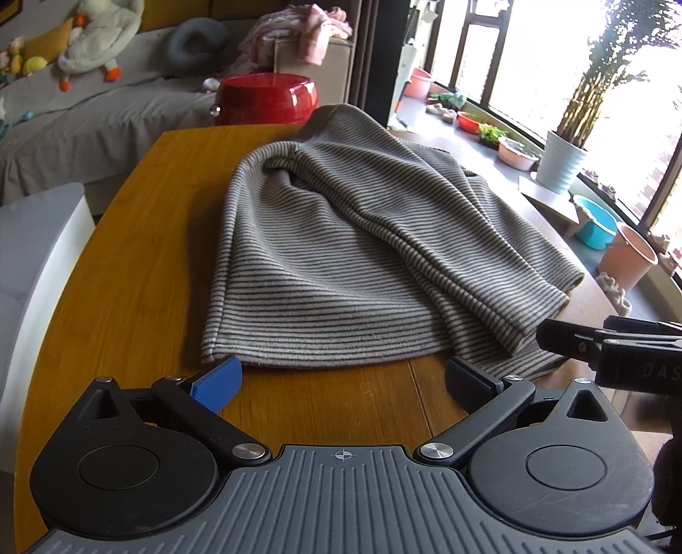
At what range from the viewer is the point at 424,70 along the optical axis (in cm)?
348.8

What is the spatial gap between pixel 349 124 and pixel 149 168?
0.853 feet

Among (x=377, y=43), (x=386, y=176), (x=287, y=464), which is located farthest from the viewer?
(x=377, y=43)

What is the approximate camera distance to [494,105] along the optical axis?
2.55m

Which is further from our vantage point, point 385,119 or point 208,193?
point 385,119

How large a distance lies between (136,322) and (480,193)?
0.37m

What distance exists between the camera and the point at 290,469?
56 mm

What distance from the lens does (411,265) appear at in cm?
24.4

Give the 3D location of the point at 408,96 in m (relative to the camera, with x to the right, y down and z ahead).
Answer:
(0.756, -2.114, 3.136)

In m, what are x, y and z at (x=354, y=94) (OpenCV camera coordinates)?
(0.051, -0.739, 1.100)

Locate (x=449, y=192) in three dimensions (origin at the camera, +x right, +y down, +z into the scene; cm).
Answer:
(10.3, -8.6, 28.7)

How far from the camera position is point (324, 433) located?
0.521 ft

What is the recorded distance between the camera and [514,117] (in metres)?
2.34

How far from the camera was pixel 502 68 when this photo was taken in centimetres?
227.1

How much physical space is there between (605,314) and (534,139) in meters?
2.52

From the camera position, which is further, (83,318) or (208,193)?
(208,193)

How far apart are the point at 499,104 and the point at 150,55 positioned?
9.599 ft

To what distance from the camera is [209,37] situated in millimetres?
1017

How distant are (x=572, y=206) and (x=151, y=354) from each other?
1656 mm

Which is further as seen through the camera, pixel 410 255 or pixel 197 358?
pixel 410 255

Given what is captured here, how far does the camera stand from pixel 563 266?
26.5 cm

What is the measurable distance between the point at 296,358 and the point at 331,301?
4.4 cm

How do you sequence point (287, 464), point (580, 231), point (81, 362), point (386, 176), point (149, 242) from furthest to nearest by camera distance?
1. point (580, 231)
2. point (386, 176)
3. point (149, 242)
4. point (81, 362)
5. point (287, 464)
